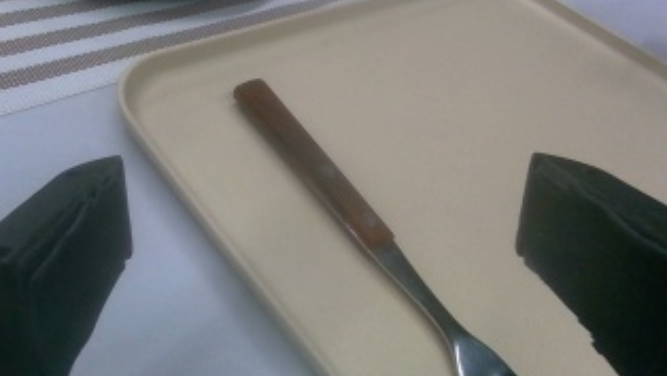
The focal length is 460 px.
(1) Can I get the width of the brown wooden handle at pixel (264, 109), in mm? No need to be exact.
Solution: 15 mm
(2) dist the brown wooden handle at pixel (264, 109) to the tray at pixel (445, 77)?
1) 135 mm 2) 31 mm 3) 65 mm
Solution: 1
(3) What does the brown wooden handle at pixel (264, 109) measure lengthwise?
1) 57 mm 2) 169 mm 3) 98 mm 4) 292 mm
Solution: 3
